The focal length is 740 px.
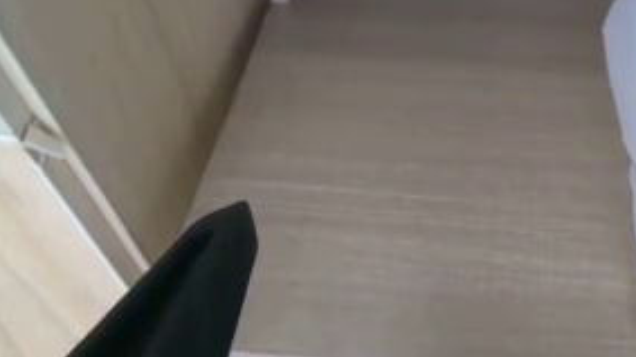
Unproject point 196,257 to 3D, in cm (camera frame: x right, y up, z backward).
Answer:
(-1.8, -1.2, -11.9)

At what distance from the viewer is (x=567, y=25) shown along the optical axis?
23.42 inches

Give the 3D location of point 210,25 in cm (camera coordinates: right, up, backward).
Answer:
(-7.6, 11.0, -59.0)

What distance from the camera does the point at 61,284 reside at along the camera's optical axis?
1.861ft

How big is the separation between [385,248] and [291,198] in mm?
77

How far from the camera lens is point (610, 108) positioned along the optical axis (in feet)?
1.745

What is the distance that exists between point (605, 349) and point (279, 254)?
21.1 cm

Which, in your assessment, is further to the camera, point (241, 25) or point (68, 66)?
point (241, 25)

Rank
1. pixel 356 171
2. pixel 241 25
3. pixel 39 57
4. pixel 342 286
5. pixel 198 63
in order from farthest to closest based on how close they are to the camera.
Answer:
pixel 241 25 > pixel 198 63 > pixel 356 171 > pixel 342 286 > pixel 39 57

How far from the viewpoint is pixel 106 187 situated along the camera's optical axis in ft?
1.617

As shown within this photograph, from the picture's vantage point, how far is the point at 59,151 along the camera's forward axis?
1.490 ft

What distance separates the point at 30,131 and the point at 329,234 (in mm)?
177

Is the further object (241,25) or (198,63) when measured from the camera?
(241,25)

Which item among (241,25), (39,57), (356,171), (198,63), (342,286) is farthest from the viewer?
(241,25)

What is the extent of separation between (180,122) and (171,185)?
0.148 feet

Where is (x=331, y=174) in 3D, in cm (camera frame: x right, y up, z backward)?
(1.0, 0.2, -52.7)

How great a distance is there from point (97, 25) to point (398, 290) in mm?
232

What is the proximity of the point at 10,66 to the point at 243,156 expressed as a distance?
172mm

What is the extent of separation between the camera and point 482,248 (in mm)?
469

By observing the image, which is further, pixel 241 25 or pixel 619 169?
pixel 241 25

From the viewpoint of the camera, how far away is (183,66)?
56.3cm

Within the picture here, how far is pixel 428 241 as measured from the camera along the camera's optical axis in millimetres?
479

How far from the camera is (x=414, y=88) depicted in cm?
57.0
